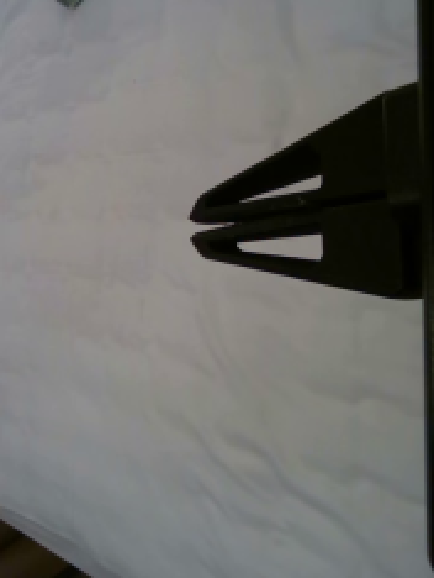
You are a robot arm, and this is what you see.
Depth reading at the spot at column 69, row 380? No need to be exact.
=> 465 millimetres
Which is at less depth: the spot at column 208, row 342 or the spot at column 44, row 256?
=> the spot at column 208, row 342
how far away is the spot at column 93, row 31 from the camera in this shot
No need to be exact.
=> 404 millimetres
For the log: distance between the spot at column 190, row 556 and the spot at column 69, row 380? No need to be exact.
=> 221 millimetres
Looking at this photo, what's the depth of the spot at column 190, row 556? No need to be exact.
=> 389 millimetres
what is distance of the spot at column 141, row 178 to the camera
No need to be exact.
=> 384 millimetres
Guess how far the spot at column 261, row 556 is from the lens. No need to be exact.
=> 348 millimetres
